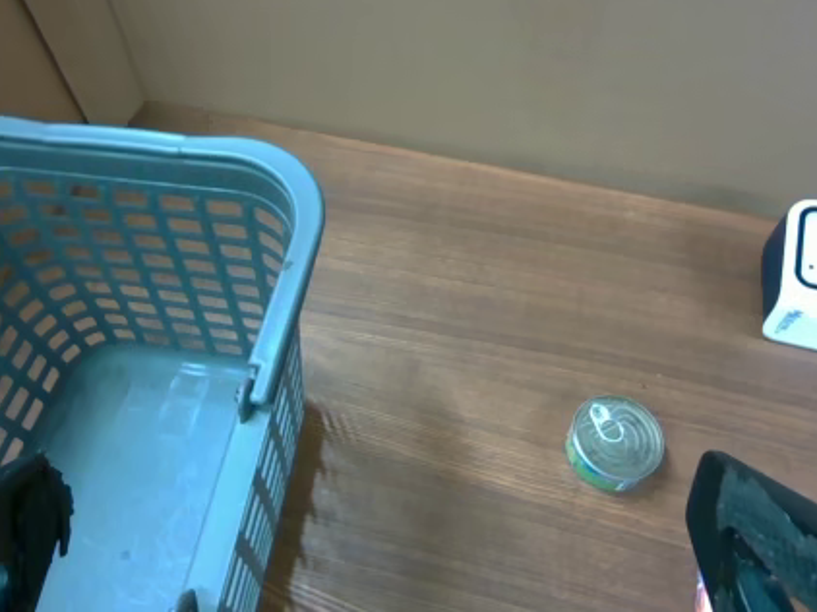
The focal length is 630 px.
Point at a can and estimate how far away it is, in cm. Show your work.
Position in the image: (614, 444)
Opposite edges: (594, 485), (636, 402)
Size in the image = sqrt((636 - 594)^2 + (485 - 402)^2) = 93 px
Physical size ≈ 8.1 cm
Depth = focal length * physical size / size in the image = 630 * 8.1 / 93 = 54.9 cm
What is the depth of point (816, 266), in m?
0.58
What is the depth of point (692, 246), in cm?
68.7
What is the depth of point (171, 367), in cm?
59.4
